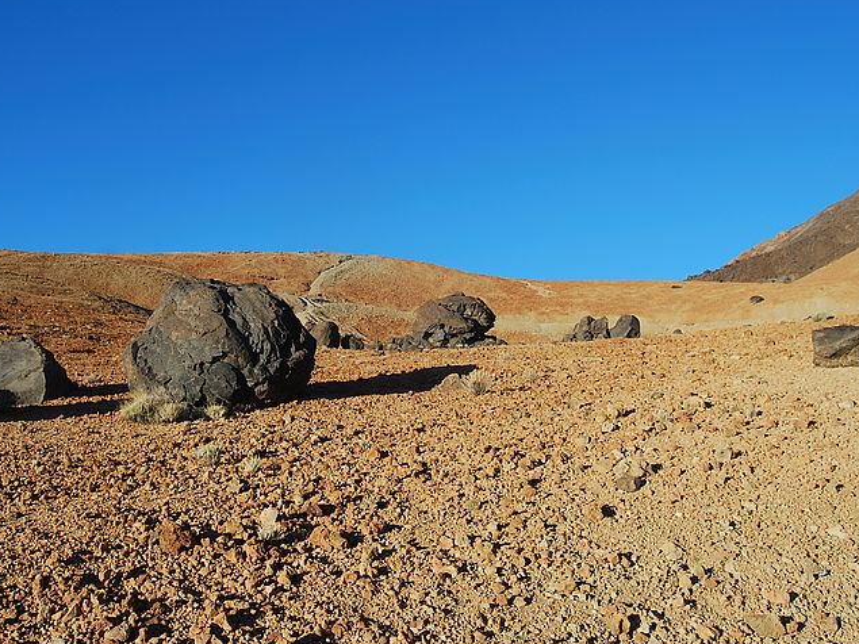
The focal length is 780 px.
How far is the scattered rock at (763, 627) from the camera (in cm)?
437.1
